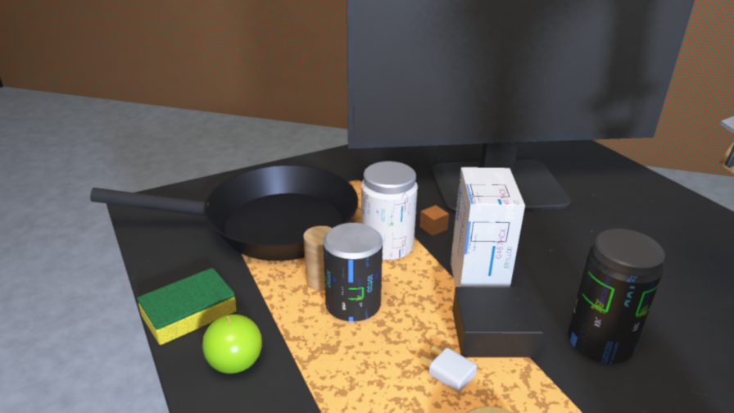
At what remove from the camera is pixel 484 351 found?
2.271 ft

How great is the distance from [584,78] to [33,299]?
2077 mm

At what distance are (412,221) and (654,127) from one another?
49.8cm

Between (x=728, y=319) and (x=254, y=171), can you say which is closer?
(x=728, y=319)

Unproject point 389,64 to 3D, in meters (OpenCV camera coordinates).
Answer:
(0.035, -0.221, 0.903)

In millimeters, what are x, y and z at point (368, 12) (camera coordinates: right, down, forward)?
(2, -286, 858)

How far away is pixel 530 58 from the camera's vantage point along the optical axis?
922mm

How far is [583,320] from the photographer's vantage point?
684 millimetres

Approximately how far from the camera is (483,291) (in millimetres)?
737

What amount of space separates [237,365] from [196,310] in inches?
4.35

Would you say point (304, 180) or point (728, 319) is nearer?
point (728, 319)

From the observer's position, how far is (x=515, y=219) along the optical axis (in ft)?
2.311

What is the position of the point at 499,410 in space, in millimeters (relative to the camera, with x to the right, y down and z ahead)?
(135, 207, 592)

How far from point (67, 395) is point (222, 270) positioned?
4.222 feet

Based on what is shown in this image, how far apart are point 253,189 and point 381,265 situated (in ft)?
1.169

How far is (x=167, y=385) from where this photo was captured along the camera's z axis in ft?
2.168

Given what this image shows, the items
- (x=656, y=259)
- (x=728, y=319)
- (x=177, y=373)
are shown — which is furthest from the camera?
(x=728, y=319)

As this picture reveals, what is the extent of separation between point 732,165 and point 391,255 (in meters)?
0.444

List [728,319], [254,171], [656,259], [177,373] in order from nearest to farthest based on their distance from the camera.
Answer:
[656,259] → [177,373] → [728,319] → [254,171]

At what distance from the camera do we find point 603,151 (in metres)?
1.179

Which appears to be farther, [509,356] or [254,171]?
[254,171]

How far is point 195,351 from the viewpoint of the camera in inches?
27.74

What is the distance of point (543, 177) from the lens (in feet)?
3.487
